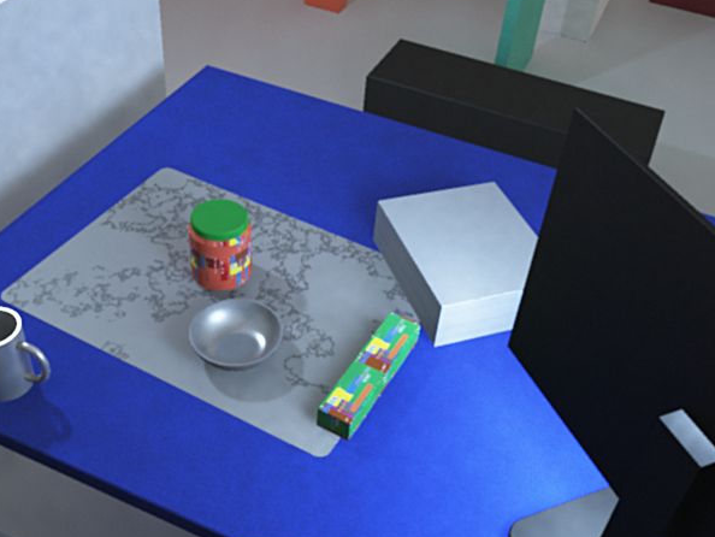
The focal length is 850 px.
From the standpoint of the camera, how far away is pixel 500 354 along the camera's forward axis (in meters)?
1.175

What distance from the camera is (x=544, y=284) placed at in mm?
924

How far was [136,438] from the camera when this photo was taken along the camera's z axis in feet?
3.364

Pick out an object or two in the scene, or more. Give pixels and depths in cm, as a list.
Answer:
- jar [220,245]: 116.2 cm
- bowl [236,334]: 115.8 cm
- mug [3,360]: 100.7 cm
- box [458,258]: 119.9 cm

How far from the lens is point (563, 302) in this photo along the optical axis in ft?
2.944

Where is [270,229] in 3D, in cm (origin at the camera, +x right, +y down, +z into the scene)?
(-13.7, -6.1, 133.4)

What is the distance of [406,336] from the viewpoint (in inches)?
44.76

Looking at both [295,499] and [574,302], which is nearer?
[574,302]

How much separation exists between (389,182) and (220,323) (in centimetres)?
43.8

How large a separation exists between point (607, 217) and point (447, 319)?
1.254 ft

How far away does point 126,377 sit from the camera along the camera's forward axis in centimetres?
109.4

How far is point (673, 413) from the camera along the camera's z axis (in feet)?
2.474

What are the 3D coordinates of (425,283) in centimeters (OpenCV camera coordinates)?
(9.3, 2.0, 116.4)

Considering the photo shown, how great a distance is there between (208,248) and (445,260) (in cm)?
32.9

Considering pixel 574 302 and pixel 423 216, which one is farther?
pixel 423 216

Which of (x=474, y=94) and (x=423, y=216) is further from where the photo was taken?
(x=474, y=94)

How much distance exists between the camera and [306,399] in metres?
1.089

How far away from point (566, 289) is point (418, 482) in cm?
29.9
